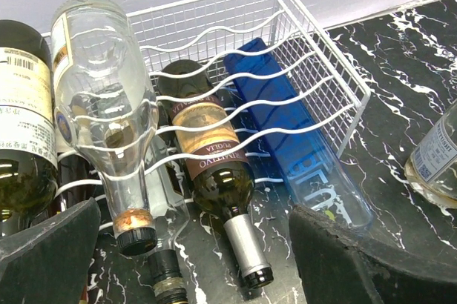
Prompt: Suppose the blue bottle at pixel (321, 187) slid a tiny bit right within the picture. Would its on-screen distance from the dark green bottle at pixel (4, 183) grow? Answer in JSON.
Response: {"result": "yes"}

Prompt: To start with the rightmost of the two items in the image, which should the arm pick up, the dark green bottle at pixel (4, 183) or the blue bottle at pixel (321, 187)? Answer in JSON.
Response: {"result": "the blue bottle"}

